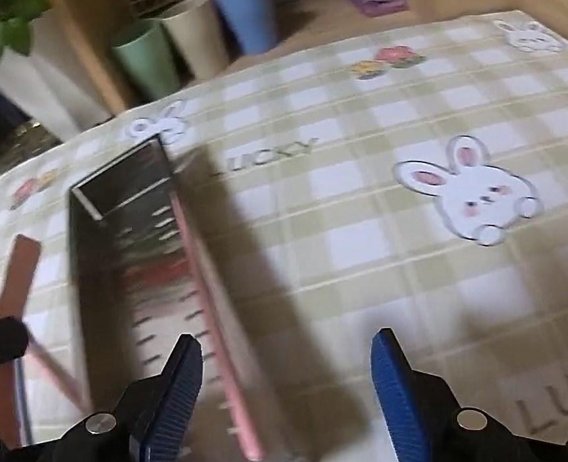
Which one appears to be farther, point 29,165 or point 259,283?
point 29,165

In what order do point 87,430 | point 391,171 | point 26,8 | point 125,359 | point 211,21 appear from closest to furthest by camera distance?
point 87,430 < point 125,359 < point 391,171 < point 26,8 < point 211,21

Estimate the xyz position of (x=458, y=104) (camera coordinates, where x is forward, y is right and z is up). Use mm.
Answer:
(308, 147, 108)

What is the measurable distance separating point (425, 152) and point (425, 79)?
10.7 cm

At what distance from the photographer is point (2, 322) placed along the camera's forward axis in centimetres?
14.2

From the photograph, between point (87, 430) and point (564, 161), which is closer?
point (87, 430)

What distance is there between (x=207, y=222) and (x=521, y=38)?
388 mm

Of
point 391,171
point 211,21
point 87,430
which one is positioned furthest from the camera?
point 211,21

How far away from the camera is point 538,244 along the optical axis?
20.7 cm

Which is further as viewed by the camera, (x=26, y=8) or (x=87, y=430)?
(x=26, y=8)

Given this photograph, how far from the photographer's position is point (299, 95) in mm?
378

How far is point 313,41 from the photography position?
0.505 m

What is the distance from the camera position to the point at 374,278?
22.6 cm

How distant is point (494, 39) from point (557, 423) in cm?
39.2

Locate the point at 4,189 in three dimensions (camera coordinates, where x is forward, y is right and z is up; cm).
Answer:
(46.7, -38.8, 6.2)

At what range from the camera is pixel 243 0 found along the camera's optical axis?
0.459m

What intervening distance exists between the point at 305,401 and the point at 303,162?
0.596 feet

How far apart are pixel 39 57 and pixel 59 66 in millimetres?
31

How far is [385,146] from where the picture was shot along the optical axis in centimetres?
29.6

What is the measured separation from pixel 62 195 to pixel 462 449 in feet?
1.428

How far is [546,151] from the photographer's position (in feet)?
0.819

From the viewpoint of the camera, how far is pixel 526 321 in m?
0.182

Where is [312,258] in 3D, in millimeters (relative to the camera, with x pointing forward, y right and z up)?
(248, 17, -17)
